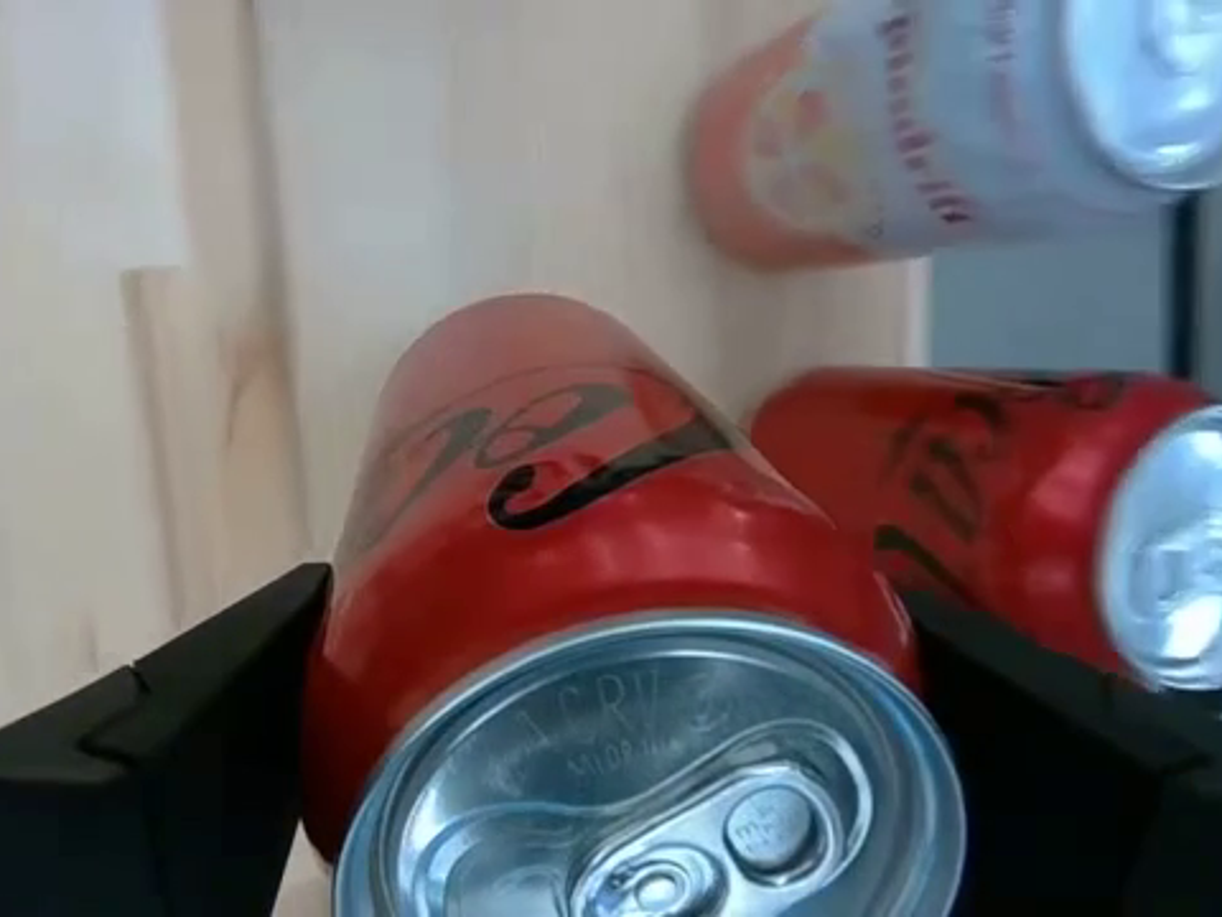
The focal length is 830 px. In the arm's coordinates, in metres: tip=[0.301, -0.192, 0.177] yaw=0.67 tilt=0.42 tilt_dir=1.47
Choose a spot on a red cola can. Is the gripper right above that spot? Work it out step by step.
Red cola can: at (558, 513)
Where the gripper would land: (597, 602)
Error right in the picture ≈ -0.018 m
Error up in the picture ≈ 0.016 m
Picture right, in the arm's axes = (cos(yaw), sin(yaw)) = (cos(0.67), sin(0.67)) = (0.784, 0.621)
Picture up, in the arm's axes = (-sin(yaw), cos(yaw)) = (-0.621, 0.784)
Move = error right * picture right + error up * picture up = -0.018 * (0.784, 0.621) + 0.016 * (-0.621, 0.784) = (-0.024, 0.001) m
Goal = tip + move = (0.301, -0.192) + (-0.024, 0.001) = (0.277, -0.191) m
Distance to move = sqrt((-0.024)^2 + 0.001^2) = 0.024 m
Lined up (within 0.02 m)? 0.024 >= 0.02, so no
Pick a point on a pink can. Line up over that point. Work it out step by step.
Pink can: at (889, 128)
Where the gripper would land: (597, 602)
Error right in the picture ≈ 0.077 m
Error up in the picture ≈ 0.082 m
Picture right, in the arm's axes = (cos(yaw), sin(yaw)) = (cos(0.67), sin(0.67)) = (0.784, 0.621)
Picture up, in the arm's axes = (-sin(yaw), cos(yaw)) = (-0.621, 0.784)
Move = error right * picture right + error up * picture up = 0.077 * (0.784, 0.621) + 0.082 * (-0.621, 0.784) = (0.009, 0.112) m
Goal = tip + move = (0.301, -0.192) + (0.009, 0.112) = (0.310, -0.080) m
Distance to move = sqrt(0.009^2 + 0.112^2) = 0.112 m
Lined up before the move (within 0.02 m)? 0.112 >= 0.02, so no
